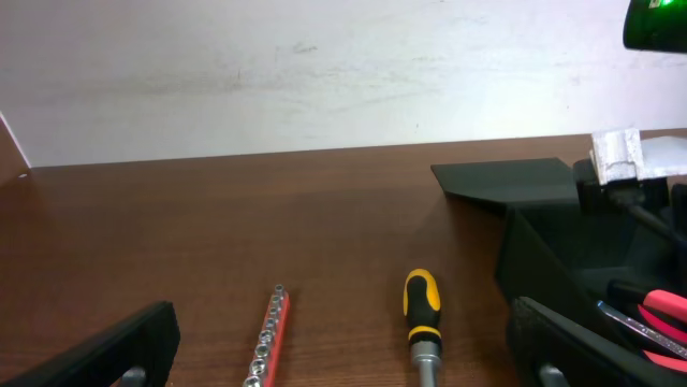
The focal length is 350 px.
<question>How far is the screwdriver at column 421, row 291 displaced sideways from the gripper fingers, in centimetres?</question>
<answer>6.4cm to the right</answer>
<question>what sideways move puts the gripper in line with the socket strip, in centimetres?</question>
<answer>5.6cm to the left</answer>
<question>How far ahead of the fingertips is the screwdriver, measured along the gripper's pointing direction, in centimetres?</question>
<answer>approx. 15.3cm</answer>
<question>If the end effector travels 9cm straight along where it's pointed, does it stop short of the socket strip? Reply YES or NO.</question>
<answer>YES</answer>
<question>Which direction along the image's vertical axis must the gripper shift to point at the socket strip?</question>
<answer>down</answer>
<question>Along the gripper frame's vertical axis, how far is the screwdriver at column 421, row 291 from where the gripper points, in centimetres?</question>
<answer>12.7cm down</answer>
